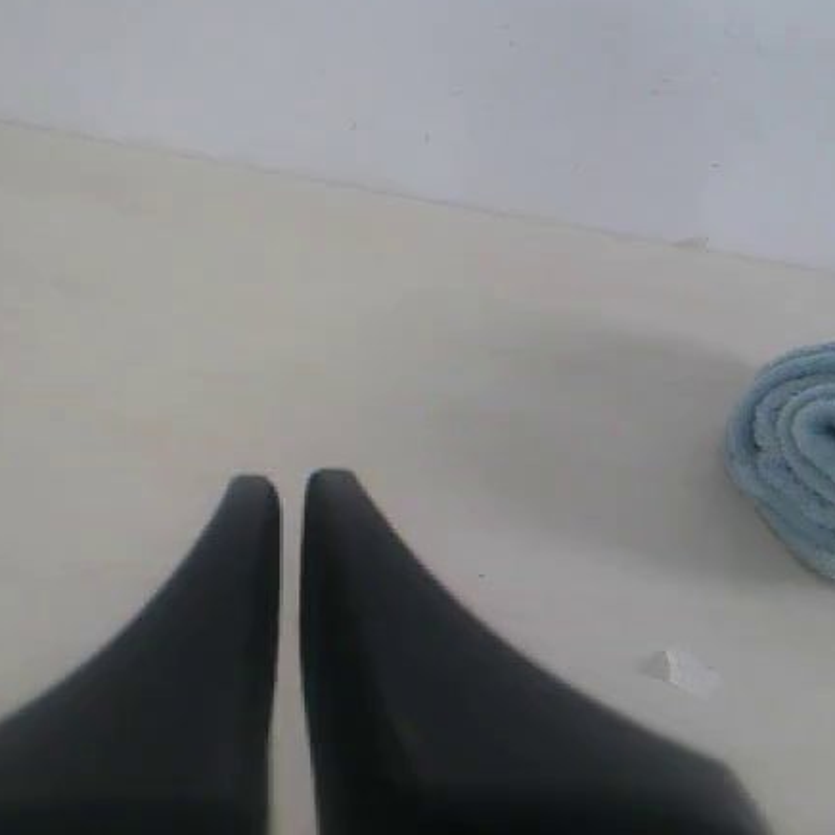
The TCP must translate sideways to align with the white scrap, by 143 mm right.
Compared with the fingertips, the towel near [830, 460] sits off to the side by 212 mm right.
